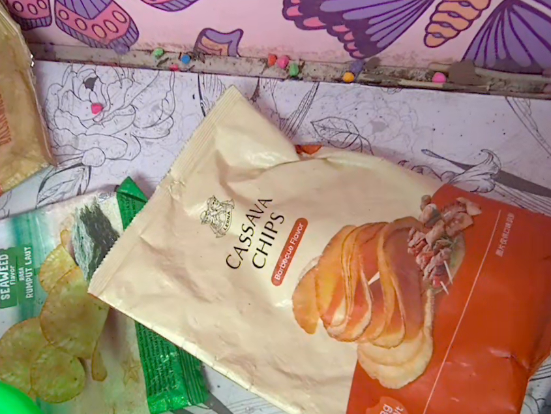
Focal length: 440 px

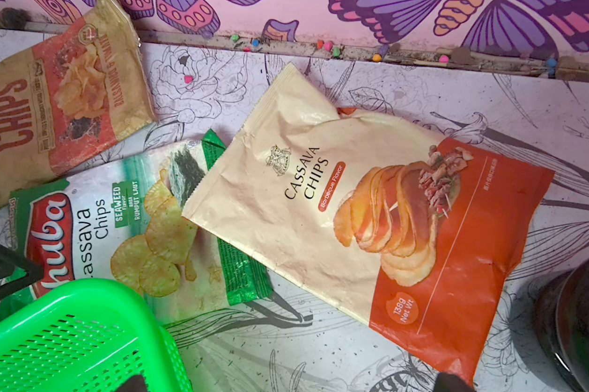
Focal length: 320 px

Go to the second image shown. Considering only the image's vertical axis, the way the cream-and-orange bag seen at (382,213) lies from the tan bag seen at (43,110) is down.
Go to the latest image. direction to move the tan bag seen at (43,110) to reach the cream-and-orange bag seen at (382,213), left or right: right
